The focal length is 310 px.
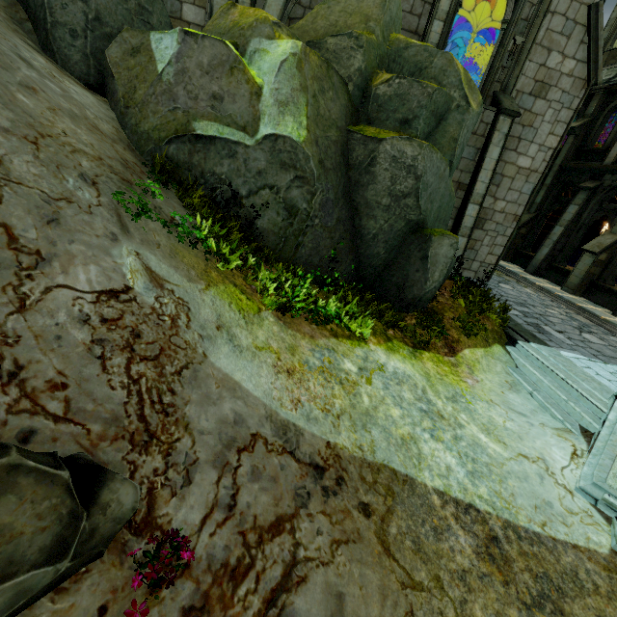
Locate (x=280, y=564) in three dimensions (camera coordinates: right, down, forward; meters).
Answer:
(-0.27, 2.45, 2.96)

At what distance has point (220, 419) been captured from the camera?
351cm

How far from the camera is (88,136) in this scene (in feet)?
15.5

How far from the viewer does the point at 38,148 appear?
152 inches

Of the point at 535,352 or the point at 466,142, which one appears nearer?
the point at 535,352

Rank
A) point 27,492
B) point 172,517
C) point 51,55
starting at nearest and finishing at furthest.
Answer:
point 27,492 < point 172,517 < point 51,55

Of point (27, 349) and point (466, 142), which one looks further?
point (466, 142)

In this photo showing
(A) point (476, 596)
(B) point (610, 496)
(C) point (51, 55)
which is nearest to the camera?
(A) point (476, 596)

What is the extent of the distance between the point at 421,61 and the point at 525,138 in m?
6.02

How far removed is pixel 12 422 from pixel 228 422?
186 centimetres

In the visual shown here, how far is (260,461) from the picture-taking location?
349 centimetres

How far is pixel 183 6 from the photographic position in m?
9.12

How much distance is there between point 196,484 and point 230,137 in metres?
5.99

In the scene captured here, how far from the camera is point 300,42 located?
636 cm

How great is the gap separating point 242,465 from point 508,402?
19.9ft

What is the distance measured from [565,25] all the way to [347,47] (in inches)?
324

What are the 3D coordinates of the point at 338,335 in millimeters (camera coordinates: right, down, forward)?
(600, 543, 6094)

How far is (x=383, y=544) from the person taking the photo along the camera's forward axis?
3582 millimetres

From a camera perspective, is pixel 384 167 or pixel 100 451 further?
pixel 384 167

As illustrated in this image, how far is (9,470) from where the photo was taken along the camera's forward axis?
1.95 m

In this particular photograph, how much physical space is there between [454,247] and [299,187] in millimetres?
4346

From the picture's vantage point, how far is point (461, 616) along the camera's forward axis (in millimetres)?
3373

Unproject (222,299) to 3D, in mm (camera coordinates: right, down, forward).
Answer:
(-1324, -141, 4734)
